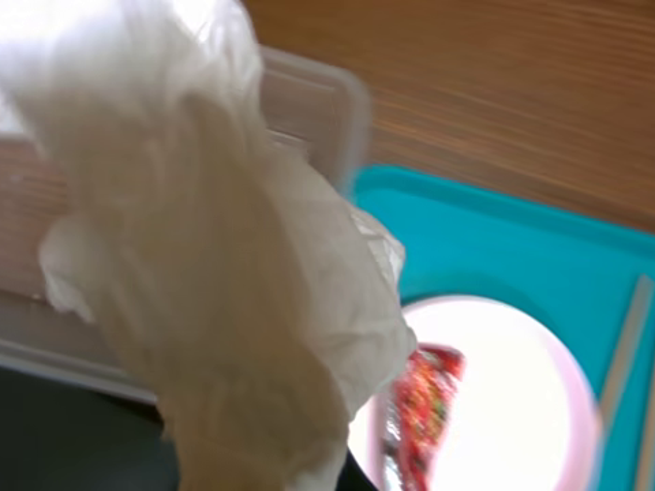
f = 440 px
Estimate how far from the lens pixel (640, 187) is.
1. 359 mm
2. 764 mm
1
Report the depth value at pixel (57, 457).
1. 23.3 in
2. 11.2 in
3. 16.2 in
2
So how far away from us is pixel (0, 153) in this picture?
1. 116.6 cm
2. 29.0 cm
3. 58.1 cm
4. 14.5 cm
2
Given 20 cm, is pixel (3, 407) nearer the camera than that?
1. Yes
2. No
2
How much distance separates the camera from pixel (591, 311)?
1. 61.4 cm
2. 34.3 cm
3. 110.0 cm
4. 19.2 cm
2
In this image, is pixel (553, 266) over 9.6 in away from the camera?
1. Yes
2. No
1
